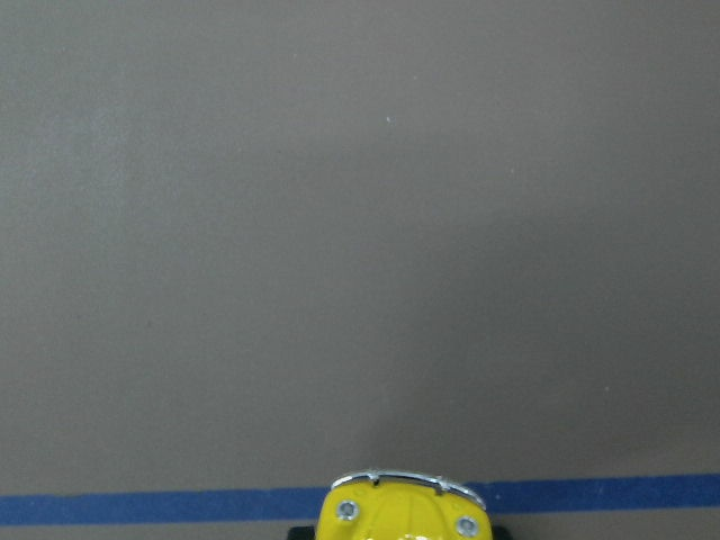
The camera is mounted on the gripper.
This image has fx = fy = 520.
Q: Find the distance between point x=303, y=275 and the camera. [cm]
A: 19.5 cm
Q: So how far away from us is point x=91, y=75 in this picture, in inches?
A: 8.7 in
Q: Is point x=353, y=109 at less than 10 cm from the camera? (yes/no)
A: no
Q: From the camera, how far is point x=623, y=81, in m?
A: 0.203 m
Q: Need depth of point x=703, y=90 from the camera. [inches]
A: 7.9 in
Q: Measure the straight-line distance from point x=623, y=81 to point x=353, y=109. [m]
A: 0.106 m
